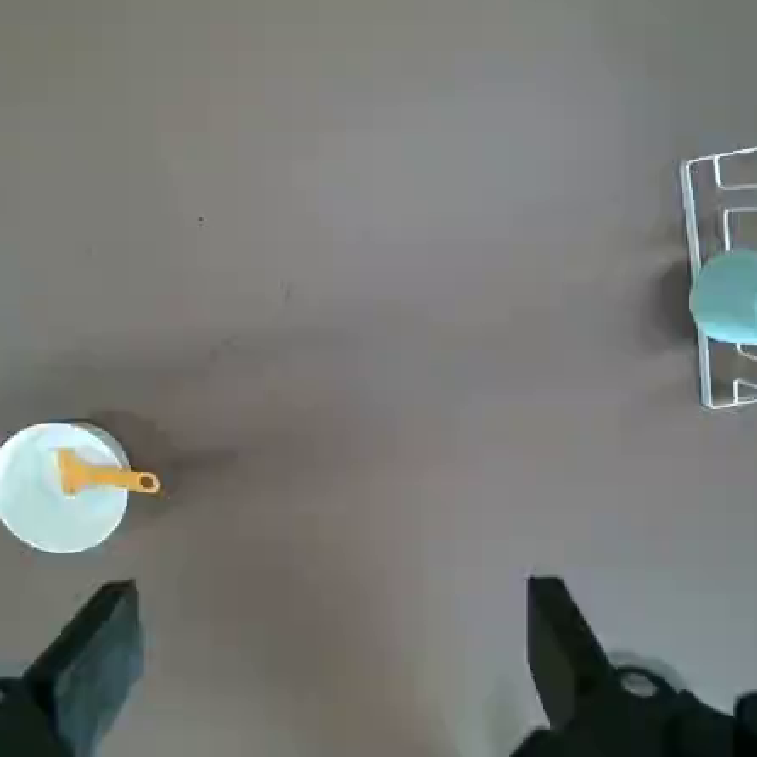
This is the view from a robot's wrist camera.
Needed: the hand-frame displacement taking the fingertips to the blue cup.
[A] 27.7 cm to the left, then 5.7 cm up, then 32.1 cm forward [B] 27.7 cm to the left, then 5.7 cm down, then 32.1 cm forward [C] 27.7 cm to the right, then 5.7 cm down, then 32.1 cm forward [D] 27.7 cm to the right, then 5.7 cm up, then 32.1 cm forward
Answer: D
